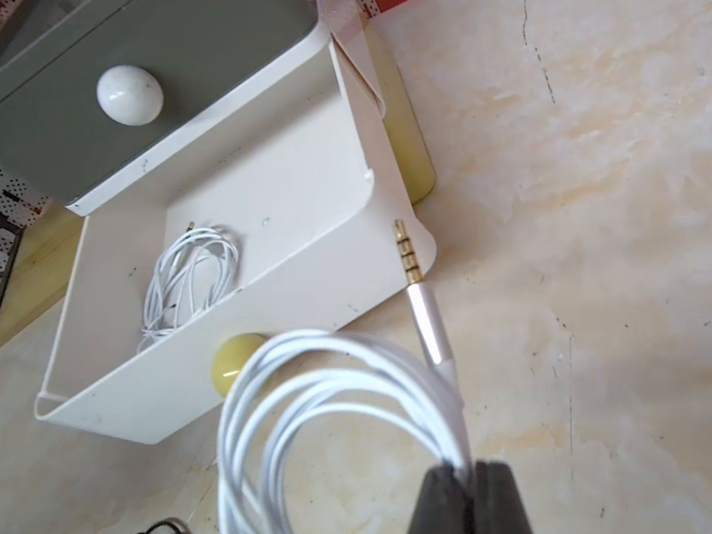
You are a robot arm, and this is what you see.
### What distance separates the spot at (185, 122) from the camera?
Approximately 31.3 centimetres.

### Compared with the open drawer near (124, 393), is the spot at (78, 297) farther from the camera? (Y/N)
Y.

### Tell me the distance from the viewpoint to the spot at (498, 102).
Approximately 38.3 centimetres.

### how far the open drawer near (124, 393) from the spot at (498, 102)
Approximately 31.1 centimetres.

